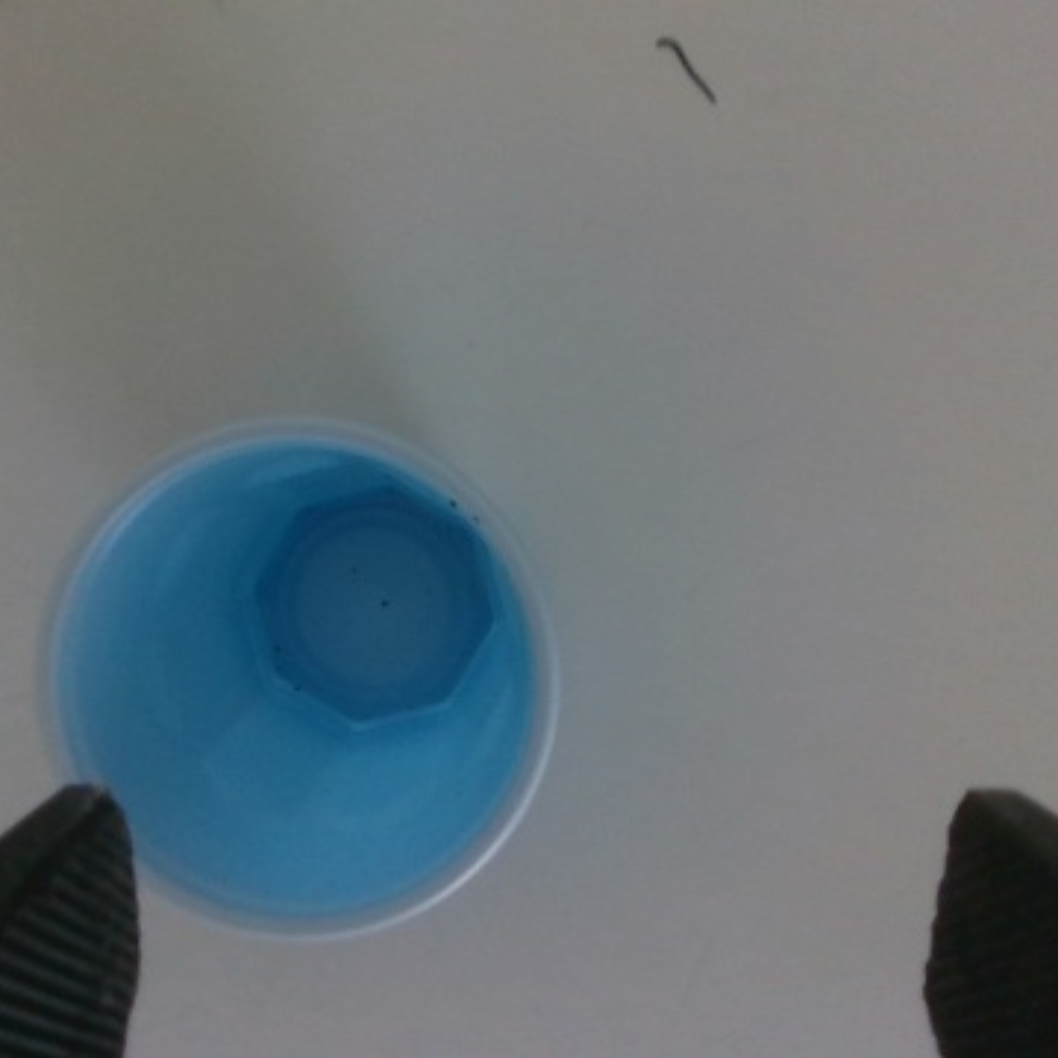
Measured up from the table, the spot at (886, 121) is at 0.0 in.
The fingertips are 5.9 in off the table.
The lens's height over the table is 10.5 in.
